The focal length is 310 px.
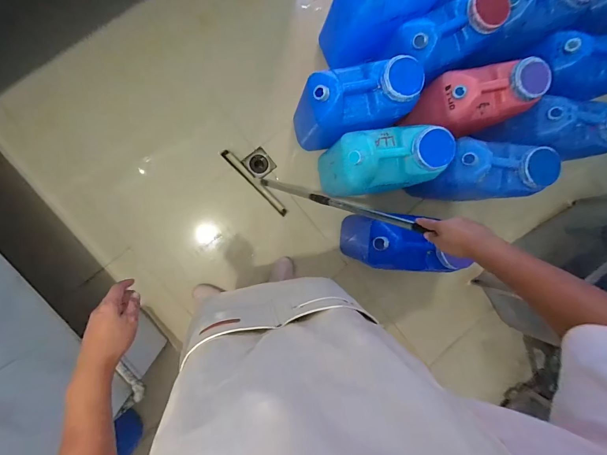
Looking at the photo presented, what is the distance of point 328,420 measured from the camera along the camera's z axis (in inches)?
9.07

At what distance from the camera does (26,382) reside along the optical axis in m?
0.569

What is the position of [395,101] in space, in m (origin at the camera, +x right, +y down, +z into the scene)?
(0.262, -0.359, 0.888)

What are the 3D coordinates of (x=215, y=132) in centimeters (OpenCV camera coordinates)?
(-46.0, -49.4, 162.9)

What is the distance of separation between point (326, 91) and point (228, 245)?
2.309 feet

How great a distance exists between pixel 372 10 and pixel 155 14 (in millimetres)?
914

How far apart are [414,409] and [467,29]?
1065 millimetres

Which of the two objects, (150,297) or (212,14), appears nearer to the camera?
(150,297)

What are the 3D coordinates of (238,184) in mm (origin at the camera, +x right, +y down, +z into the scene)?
(-361, -239, 1726)

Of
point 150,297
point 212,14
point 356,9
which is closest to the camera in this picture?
point 356,9

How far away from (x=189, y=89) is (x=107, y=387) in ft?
4.797

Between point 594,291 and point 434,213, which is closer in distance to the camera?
point 594,291

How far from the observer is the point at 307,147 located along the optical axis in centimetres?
119.8

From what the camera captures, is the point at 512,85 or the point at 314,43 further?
the point at 314,43

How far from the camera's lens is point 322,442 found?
21.0 cm

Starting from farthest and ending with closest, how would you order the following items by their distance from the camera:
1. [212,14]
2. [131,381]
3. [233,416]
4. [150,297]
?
[212,14]
[150,297]
[131,381]
[233,416]

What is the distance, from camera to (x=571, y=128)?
0.980 metres

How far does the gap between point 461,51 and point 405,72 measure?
28.4 centimetres

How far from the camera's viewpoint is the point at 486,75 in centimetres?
107.7

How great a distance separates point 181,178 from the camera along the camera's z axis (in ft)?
5.391

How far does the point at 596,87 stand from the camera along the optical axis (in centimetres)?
102.0

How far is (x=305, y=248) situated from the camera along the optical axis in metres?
1.262

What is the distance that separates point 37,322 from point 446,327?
4.835 feet
